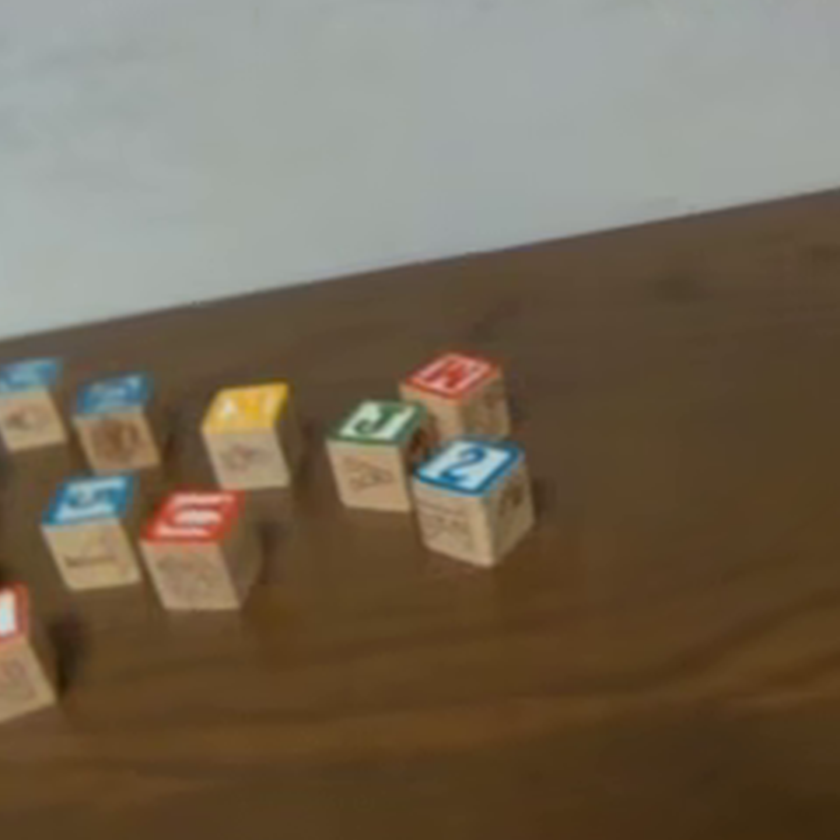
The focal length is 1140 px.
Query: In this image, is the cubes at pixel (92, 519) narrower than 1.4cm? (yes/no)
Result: no
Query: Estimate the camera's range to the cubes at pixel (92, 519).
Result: Roughly 40.2cm from the viewpoint.
